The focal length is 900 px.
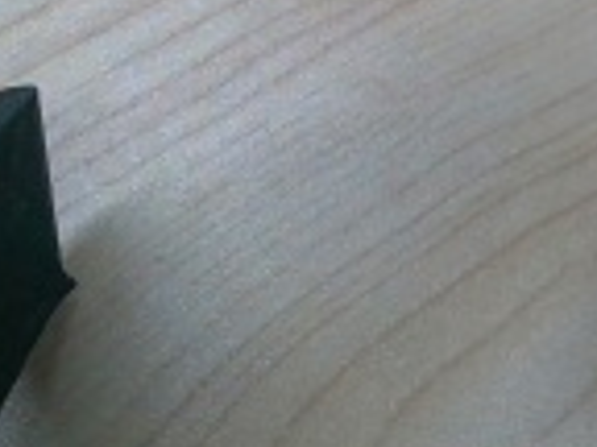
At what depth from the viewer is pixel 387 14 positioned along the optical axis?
0.399ft

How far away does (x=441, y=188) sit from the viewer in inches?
4.47

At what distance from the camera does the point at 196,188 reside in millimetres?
115

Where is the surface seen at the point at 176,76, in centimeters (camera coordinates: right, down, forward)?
(-1.6, -2.0, 12.0)

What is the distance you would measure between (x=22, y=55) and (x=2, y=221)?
0.045 m

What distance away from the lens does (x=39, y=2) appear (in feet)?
0.410

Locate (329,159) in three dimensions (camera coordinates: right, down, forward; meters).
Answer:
(0.004, -0.008, 0.115)

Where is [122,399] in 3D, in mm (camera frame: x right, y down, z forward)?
(-20, 20, 107)

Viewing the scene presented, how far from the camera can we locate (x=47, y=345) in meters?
0.110

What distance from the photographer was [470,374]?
10.6cm

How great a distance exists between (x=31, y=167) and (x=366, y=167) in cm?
4.2

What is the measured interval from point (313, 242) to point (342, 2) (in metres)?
0.035

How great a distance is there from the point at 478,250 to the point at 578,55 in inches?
1.22

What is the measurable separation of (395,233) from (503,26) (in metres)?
0.033

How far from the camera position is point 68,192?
0.382 ft

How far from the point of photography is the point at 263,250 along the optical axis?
0.112m

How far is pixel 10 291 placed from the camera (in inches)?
3.42
